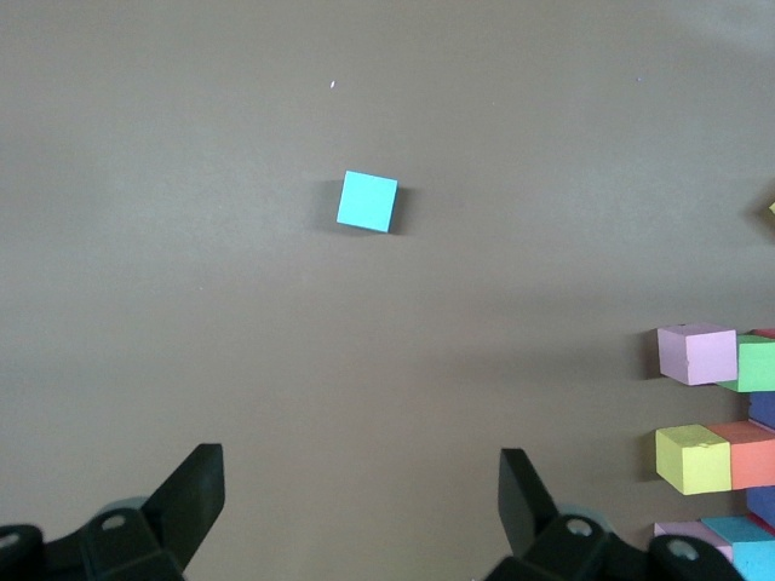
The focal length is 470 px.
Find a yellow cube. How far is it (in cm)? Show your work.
Pixel: (693, 456)
Edge pixels: (692, 425), (695, 492)
Size in pixels = √((695 - 692)² + (492 - 425)²) = 67 px
True size ≈ 8.5 cm
Distance = focal length · true size / size in pixels = 470 · 8.5 / 67 = 59.6 cm
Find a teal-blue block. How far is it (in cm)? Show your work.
Pixel: (367, 202)
Edge pixels: (342, 196), (393, 206)
Size in pixels = √((393 - 342)² + (206 - 196)²) = 52 px
True size ≈ 5.9 cm
Distance = focal length · true size / size in pixels = 470 · 5.9 / 52 = 53.3 cm
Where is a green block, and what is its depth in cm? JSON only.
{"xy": [755, 350], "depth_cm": 55.1}
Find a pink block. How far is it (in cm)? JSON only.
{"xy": [698, 354], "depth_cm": 55.1}
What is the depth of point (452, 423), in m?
0.623
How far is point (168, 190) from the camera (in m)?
0.591
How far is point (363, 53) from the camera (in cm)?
57.4
